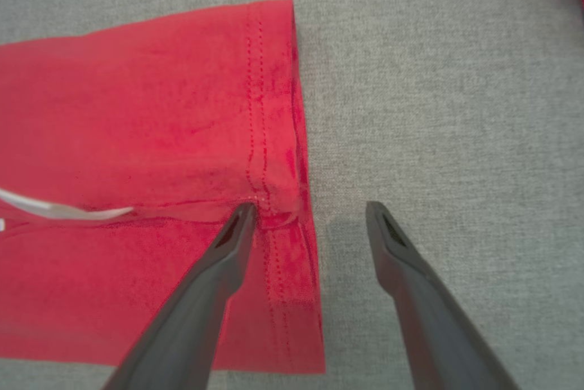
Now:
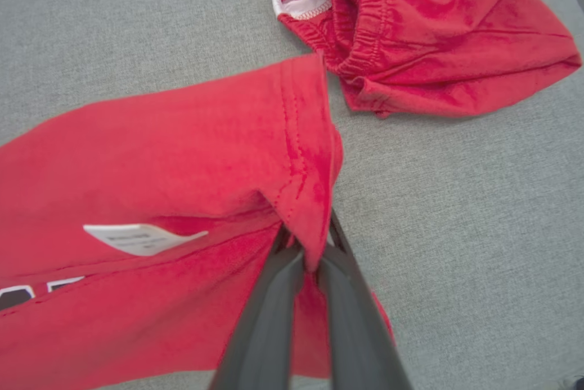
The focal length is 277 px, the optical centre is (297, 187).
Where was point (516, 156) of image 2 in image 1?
out of view
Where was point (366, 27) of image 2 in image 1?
out of view
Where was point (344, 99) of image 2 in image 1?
[583, 21]
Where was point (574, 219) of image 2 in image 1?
out of view
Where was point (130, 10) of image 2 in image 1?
out of view
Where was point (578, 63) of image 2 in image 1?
out of view
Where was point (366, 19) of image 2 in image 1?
out of view
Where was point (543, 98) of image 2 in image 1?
out of view
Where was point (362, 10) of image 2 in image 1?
out of view
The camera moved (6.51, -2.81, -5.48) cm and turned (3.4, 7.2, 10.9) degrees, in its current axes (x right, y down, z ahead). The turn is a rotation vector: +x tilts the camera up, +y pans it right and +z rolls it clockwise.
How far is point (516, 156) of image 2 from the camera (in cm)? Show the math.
Same point in image 1: out of view, so can't triangulate
Estimated depth ≈ 18.7 cm
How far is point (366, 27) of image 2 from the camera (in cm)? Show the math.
Same point in image 1: out of view, so can't triangulate
Estimated depth ≈ 14.9 cm
